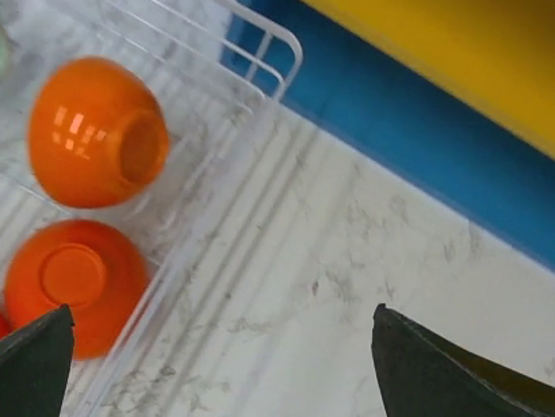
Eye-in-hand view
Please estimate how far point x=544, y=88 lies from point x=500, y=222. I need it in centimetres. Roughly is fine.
16
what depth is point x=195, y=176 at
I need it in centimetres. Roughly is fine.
49
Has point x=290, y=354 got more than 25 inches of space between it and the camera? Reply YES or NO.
NO
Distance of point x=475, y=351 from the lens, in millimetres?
504
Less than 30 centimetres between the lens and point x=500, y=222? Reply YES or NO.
NO
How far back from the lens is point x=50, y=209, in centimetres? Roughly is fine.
44
